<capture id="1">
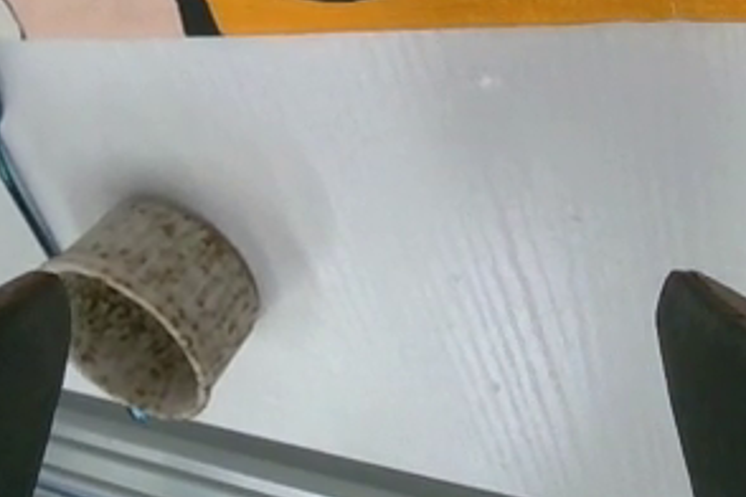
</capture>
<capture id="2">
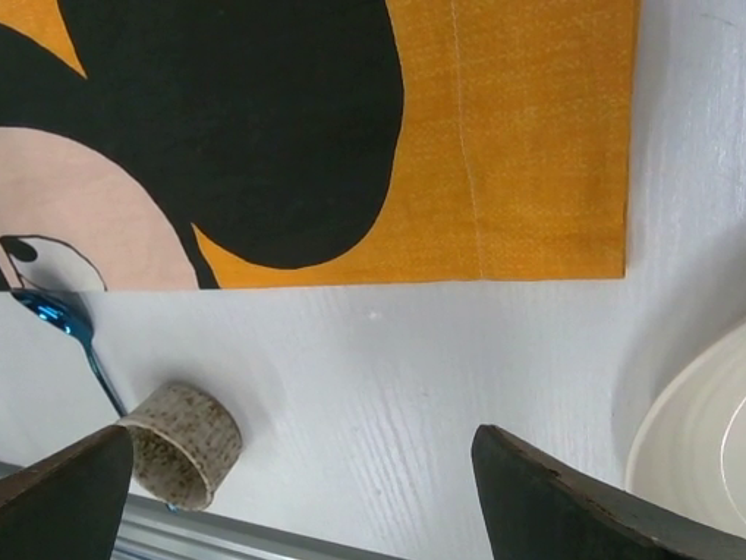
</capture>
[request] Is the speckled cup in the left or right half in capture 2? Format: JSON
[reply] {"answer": "left"}
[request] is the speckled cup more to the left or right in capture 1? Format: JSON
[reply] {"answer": "left"}
